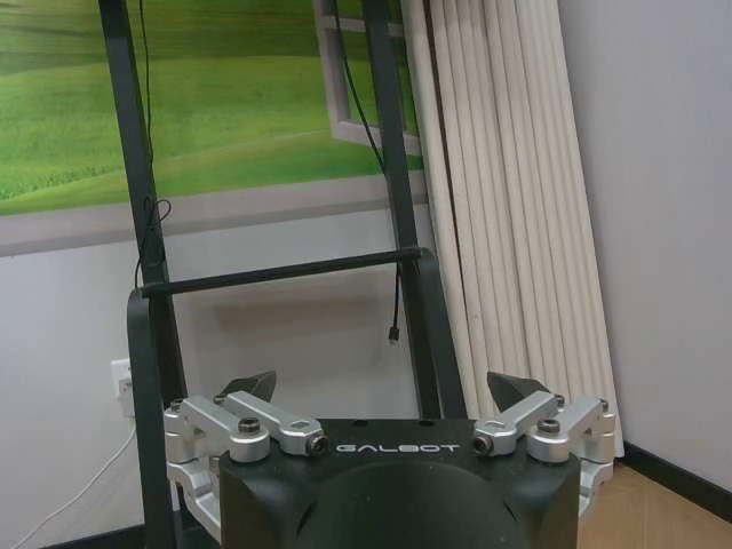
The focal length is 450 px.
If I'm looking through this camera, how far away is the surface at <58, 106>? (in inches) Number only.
37.4
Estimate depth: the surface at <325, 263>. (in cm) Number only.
76.3
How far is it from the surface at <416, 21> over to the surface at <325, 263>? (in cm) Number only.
61.8
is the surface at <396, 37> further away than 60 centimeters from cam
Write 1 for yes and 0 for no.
1
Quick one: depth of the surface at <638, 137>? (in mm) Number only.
908
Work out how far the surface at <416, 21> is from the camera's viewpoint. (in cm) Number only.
98.3
